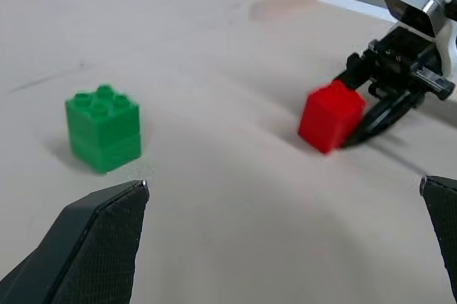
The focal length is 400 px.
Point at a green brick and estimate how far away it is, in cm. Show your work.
Pixel: (103, 127)
Edges: (99, 87), (110, 170)
Apparent span = √((110 − 99)² + (170 − 87)²) = 84 px
Actual span ≈ 5.0 cm
Depth = focal length × actual span / apparent span = 400 × 5.0 / 84 = 23.8 cm
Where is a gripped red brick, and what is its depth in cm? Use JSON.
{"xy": [331, 116], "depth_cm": 27.3}
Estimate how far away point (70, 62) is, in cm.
35.3
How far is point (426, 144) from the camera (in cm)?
33.0
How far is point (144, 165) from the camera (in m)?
0.253
